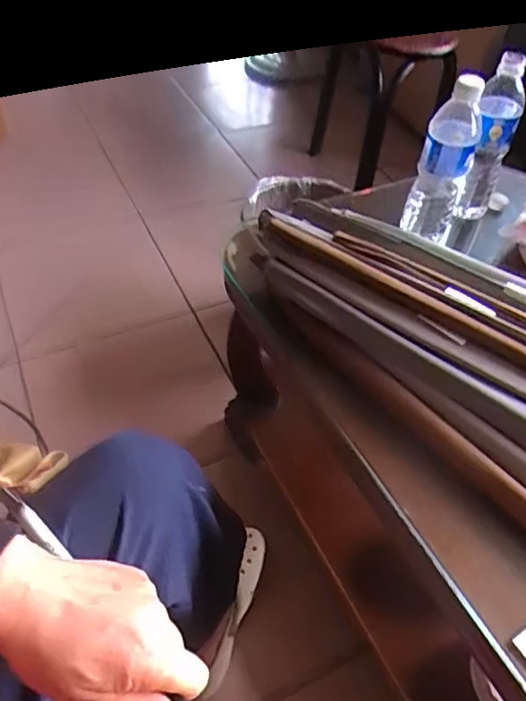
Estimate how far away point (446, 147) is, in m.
0.686
